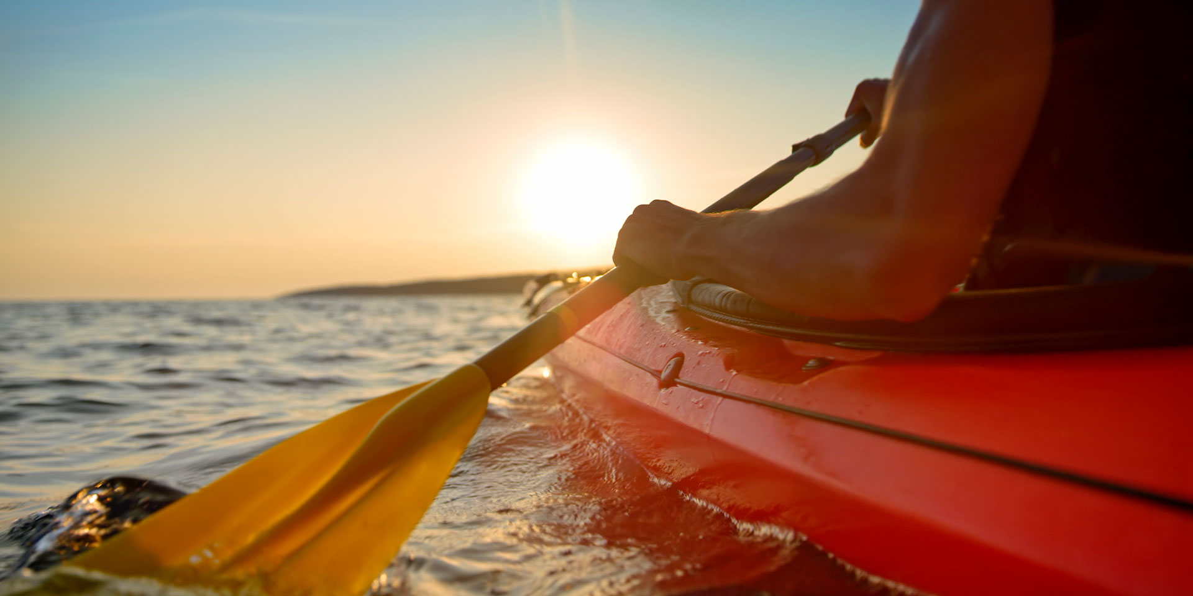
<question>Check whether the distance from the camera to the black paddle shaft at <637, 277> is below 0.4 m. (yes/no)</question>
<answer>No.</answer>
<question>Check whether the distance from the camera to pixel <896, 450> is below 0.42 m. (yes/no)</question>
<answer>No.</answer>
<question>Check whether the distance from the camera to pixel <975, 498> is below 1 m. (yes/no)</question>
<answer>Yes.</answer>
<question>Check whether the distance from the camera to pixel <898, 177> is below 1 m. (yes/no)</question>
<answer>Yes.</answer>
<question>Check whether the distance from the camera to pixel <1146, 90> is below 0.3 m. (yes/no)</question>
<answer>No.</answer>
